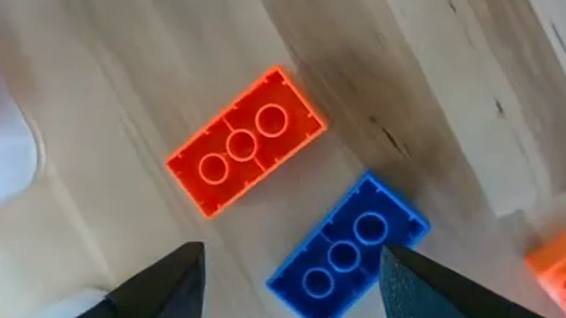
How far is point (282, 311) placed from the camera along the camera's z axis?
0.215 m

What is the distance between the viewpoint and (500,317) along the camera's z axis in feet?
0.234

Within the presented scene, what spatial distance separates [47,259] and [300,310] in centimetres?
14.6

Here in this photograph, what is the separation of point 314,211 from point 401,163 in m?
0.043

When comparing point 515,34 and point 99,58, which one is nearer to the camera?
point 515,34

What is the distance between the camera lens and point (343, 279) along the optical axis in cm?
18.7

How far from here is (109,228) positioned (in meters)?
0.230

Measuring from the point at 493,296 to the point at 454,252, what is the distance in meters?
0.122

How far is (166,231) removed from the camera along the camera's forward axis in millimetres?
223

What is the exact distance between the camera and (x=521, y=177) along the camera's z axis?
0.611 ft

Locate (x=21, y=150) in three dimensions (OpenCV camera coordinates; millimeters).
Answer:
(-138, -4, 235)

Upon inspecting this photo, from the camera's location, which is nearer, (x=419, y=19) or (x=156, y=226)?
(x=419, y=19)

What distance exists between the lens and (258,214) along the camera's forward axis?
212 millimetres

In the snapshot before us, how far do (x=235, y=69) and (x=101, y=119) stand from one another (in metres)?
0.074

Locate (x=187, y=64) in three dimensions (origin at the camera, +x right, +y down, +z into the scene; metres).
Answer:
(-0.044, -0.043, 0.211)

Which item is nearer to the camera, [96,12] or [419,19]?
[419,19]

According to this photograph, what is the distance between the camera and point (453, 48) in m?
0.186

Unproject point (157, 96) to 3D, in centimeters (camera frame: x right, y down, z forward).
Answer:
(-5.9, -2.9, 21.6)

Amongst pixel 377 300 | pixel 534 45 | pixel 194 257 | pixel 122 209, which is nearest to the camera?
pixel 194 257

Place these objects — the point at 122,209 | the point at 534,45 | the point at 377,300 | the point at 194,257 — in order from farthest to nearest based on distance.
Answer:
the point at 122,209 > the point at 377,300 > the point at 534,45 > the point at 194,257

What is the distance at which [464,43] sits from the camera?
0.608ft

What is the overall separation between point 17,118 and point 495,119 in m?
0.227

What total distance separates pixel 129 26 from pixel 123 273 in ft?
0.405
